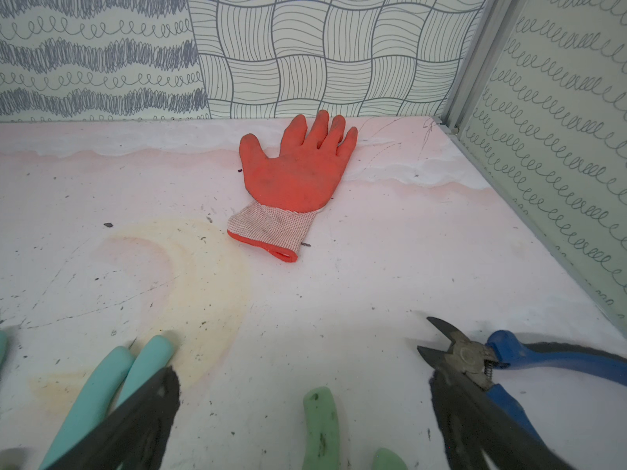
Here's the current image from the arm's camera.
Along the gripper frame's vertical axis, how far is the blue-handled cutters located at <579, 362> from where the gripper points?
5.3 centimeters down.
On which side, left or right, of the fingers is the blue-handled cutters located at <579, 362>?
Right.
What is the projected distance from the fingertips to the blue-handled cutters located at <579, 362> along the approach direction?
5.0 centimeters.
